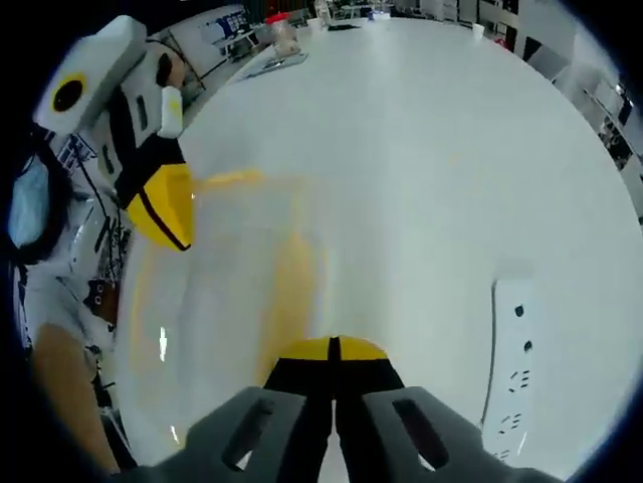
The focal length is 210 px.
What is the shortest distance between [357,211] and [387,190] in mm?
37

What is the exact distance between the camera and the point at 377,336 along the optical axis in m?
0.15

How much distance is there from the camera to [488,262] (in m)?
0.15

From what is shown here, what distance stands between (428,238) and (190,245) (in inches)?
7.06

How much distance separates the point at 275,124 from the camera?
283 millimetres

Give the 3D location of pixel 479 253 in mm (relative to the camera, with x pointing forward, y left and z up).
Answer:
(153, -128, -7)

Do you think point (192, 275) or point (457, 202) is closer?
point (457, 202)

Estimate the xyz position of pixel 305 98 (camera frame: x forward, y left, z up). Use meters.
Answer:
(0.302, 0.046, 0.255)

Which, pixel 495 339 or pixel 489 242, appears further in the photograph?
pixel 489 242

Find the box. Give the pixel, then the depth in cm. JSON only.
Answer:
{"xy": [221, 292], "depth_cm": 19.0}

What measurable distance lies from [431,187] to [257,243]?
0.18 m

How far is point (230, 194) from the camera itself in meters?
0.24

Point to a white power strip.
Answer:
(514, 356)

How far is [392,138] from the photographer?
22.1 cm

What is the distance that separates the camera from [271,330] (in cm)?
16.5

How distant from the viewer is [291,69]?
0.39 metres

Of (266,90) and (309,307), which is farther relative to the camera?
(266,90)

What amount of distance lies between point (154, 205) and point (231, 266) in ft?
0.39

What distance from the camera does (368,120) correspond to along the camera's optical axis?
243 millimetres
